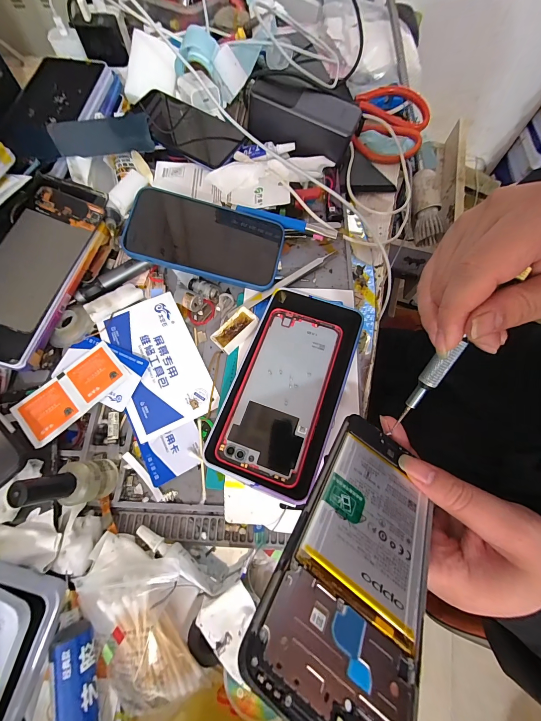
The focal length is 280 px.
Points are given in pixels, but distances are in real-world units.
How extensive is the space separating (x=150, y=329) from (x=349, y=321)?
20.4 cm

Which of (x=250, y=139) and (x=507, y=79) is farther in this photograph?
(x=507, y=79)

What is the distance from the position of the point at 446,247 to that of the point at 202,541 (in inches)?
11.29

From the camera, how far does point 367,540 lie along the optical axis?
14.9 cm

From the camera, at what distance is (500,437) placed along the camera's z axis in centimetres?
29.1

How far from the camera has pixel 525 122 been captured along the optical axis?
785 millimetres

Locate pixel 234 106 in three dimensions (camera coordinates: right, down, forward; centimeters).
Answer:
(-4.9, -35.2, 39.3)

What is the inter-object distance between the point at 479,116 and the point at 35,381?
1.20 m

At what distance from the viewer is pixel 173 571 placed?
209 millimetres

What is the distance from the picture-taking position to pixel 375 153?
39.4 cm

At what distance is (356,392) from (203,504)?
17.2 centimetres

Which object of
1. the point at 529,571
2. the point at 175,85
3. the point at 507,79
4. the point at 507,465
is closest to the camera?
the point at 529,571

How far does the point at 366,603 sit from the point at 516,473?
0.24 meters

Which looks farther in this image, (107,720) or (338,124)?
(338,124)

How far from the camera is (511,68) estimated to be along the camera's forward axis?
71.1cm

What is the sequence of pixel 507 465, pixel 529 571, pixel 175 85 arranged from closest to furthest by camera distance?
pixel 529 571
pixel 507 465
pixel 175 85

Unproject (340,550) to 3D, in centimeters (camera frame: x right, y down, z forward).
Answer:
(3.5, 9.5, 14.1)

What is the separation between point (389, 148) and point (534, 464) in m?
0.42

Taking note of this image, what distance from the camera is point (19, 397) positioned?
0.885ft

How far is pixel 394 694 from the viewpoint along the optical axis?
0.11 metres

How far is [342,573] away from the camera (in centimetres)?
13.4

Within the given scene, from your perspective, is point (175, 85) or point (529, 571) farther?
point (175, 85)

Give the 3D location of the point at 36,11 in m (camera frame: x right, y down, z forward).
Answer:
(-0.339, -0.504, 0.410)
